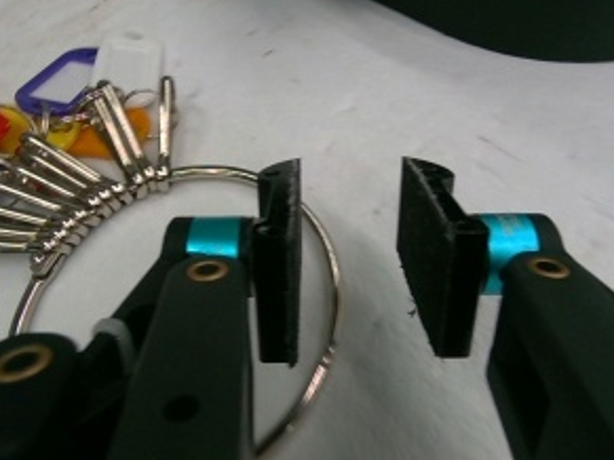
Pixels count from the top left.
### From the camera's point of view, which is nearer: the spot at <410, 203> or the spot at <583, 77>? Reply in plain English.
Of the spot at <410, 203> and the spot at <583, 77>, the camera is closer to the spot at <410, 203>.

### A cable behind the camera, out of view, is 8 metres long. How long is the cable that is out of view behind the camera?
The cable is 8 metres long.

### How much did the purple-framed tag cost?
Can't tell from the photo.

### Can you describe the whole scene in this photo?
A black two-fingered gripper with shiny blue bands reaches over a white surface. Beneath it lies a large metal ring holding a row of metal clips, with colourful tags at the upper left. Part of a dark object shows at the top right.

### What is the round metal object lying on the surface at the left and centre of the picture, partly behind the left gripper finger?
It is a large metal ring, like a big key ring.

